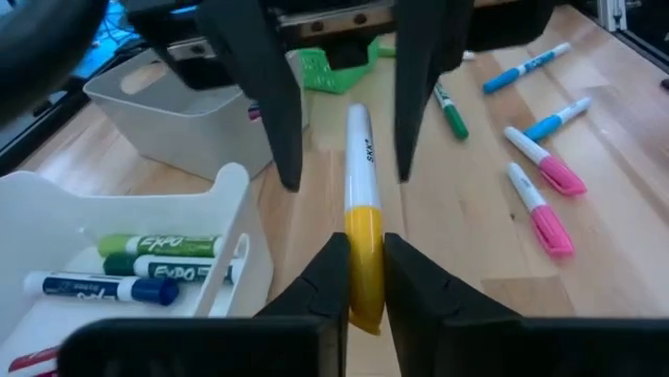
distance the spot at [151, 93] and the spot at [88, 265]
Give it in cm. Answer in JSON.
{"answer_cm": 21.7}
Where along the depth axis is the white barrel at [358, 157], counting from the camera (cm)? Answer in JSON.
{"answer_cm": 12.3}
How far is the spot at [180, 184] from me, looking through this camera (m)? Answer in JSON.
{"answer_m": 0.329}
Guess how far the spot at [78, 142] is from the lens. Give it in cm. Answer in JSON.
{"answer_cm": 42.6}
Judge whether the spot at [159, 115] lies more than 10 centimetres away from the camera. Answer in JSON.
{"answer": true}
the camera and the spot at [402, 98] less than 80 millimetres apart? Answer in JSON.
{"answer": false}
